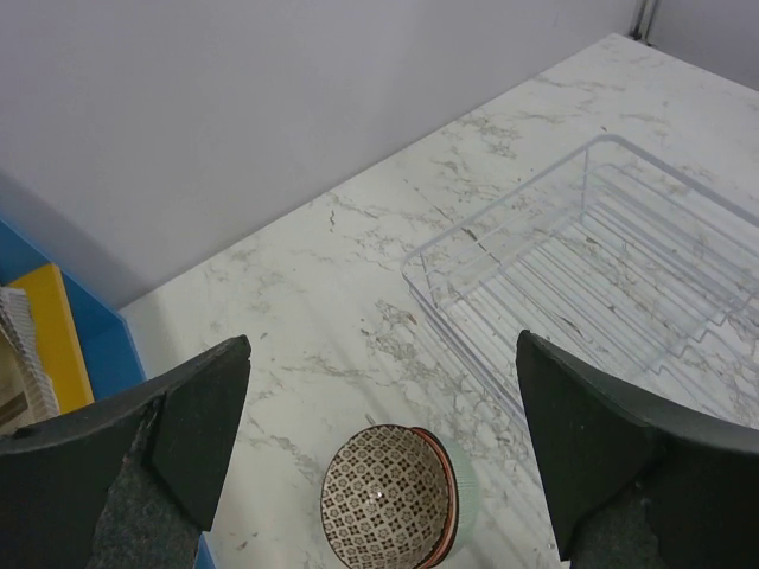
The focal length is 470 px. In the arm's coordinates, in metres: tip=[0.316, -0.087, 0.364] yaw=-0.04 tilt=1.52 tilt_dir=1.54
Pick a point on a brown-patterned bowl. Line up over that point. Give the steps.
Brown-patterned bowl: at (386, 492)
Where the gripper would land: (443, 511)
Error right in the image ≈ -0.048 m
Error up in the image ≈ 0.018 m
Image right, in the arm's axes = (cos(yaw), sin(yaw)) = (cos(-0.04), sin(-0.04)) = (0.999, -0.040)
Image up, in the arm's axes = (-sin(yaw), cos(yaw)) = (0.040, 0.999)
Move = error right × image right + error up × image up = -0.048 × (0.999, -0.040) + 0.018 × (0.040, 0.999) = (-0.047, 0.020) m
Goal = tip + move = (0.316, -0.087) + (-0.047, 0.020) = (0.269, -0.067) m
Distance to move = √((-0.047)² + 0.020²) = 0.051 m
Lined up already (within 0.02 m)? 0.051 ≥ 0.02, so no
